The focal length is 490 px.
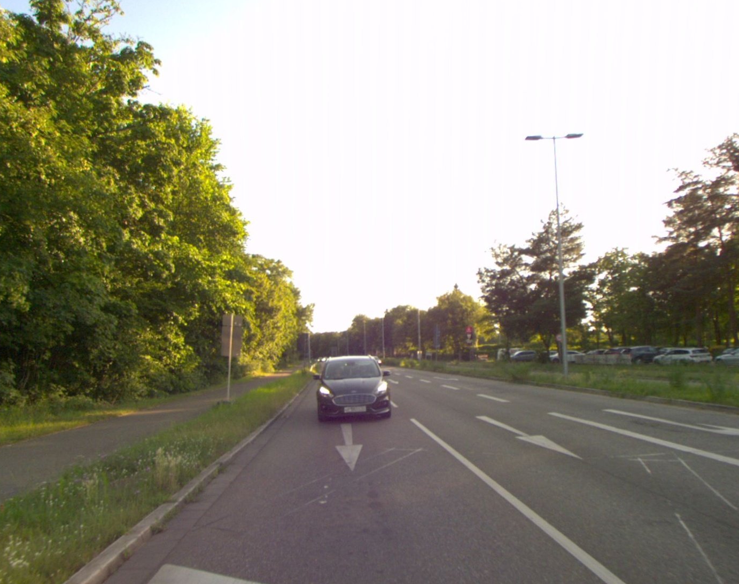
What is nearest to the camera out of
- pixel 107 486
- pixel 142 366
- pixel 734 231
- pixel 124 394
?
pixel 107 486

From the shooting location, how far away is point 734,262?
44165mm

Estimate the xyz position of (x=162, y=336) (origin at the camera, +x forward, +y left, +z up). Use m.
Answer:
(19.00, 8.19, -1.83)

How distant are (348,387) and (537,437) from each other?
4651 mm

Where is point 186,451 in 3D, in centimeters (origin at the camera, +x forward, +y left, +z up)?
(772, 306, -265)

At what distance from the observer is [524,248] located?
49.2 meters

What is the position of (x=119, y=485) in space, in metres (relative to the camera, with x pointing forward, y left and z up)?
(6.10, 3.34, -2.57)

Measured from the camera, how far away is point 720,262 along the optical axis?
44797mm

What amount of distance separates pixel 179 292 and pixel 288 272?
2124 inches

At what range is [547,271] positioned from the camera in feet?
163

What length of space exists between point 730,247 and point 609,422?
44.9 meters

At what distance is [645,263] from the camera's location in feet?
196

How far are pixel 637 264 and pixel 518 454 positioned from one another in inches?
2567

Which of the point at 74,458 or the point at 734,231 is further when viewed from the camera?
the point at 734,231

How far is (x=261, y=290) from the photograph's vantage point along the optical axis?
45.1 metres

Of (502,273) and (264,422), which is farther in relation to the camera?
(502,273)

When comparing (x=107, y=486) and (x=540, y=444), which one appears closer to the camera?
(x=107, y=486)

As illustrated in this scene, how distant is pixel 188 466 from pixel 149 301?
14.1m

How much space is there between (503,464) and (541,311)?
38800mm

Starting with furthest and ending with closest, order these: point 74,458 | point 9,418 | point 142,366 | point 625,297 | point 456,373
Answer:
point 625,297, point 456,373, point 142,366, point 9,418, point 74,458

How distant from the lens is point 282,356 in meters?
67.4

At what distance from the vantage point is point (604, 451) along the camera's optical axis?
764 cm

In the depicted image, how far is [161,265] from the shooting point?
18.5 meters
